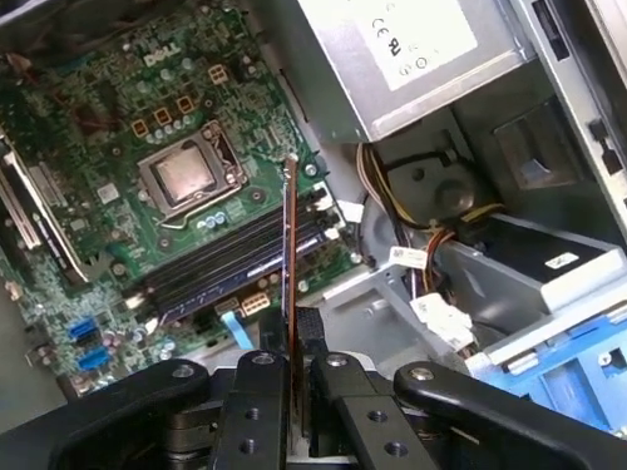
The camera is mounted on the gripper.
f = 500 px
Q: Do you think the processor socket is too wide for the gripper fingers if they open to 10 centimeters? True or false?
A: False.
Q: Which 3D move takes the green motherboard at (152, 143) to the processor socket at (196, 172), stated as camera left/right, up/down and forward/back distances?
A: Right: 3 centimeters, then down: 2 centimeters, then back: 0 centimeters.
